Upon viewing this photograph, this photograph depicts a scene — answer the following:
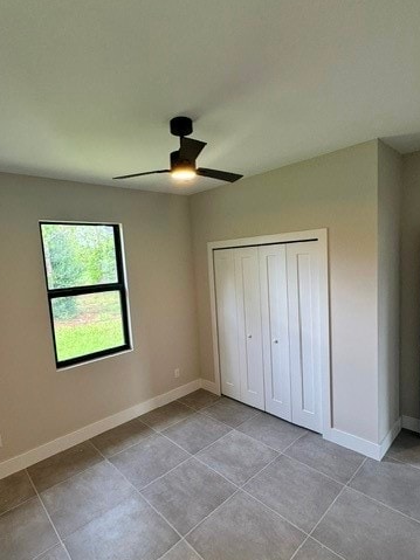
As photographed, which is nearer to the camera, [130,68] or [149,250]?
[130,68]

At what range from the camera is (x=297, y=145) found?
7.89 feet

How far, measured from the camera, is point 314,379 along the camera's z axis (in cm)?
288

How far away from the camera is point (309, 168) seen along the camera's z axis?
2748 mm

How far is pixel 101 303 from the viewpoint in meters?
3.23

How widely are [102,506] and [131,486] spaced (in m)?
0.25

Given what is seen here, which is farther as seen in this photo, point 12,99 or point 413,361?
point 413,361

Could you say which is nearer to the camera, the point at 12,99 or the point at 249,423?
the point at 12,99

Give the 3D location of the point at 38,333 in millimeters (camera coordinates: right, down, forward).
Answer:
(-1601, 505, 2737)

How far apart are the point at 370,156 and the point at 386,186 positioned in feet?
1.01

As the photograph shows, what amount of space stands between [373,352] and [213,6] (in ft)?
8.06

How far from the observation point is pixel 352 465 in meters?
2.42

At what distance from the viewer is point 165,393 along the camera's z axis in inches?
145

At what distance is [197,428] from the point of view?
10.1ft

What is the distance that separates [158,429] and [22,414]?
129 centimetres

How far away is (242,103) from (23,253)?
2215mm

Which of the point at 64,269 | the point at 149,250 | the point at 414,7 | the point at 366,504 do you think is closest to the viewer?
the point at 414,7

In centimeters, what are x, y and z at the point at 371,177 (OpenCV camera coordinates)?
(125, -79, 237)

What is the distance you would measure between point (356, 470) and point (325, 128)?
2.61m

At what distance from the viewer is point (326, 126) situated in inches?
82.0

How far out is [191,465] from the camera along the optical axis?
2.52 meters

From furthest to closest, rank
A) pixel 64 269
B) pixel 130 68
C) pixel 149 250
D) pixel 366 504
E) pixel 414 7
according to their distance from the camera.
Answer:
pixel 149 250 → pixel 64 269 → pixel 366 504 → pixel 130 68 → pixel 414 7

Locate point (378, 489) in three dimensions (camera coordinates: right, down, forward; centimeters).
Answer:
(123, 154, 216)
